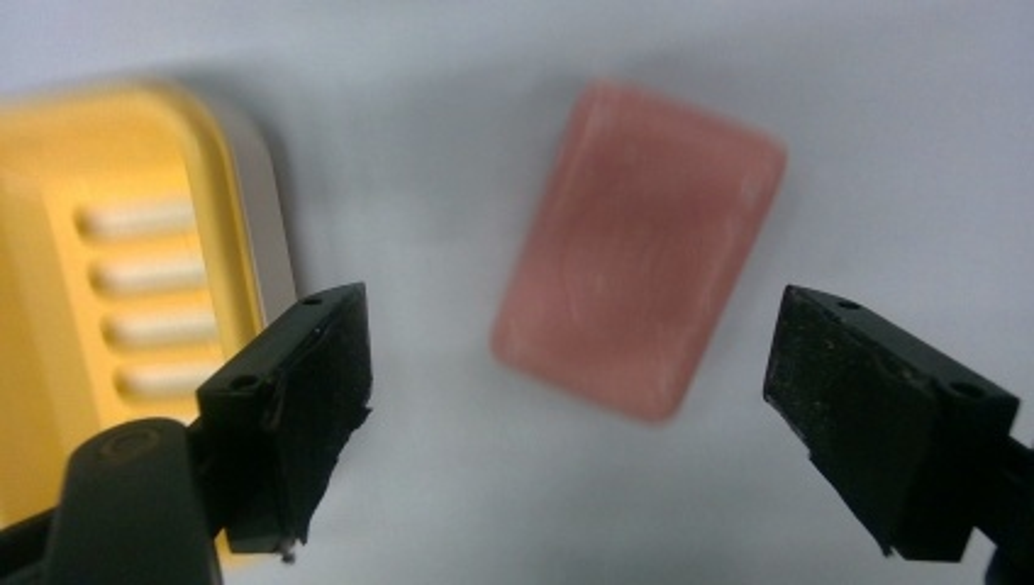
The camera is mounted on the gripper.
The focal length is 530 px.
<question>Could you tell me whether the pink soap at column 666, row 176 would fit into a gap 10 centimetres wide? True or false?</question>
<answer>true</answer>
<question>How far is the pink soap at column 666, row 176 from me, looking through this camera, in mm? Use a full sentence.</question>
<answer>The depth of the pink soap at column 666, row 176 is 125 millimetres.</answer>
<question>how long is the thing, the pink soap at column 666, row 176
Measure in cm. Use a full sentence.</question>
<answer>The true length of the pink soap at column 666, row 176, not its pixel size, is 8 centimetres.</answer>
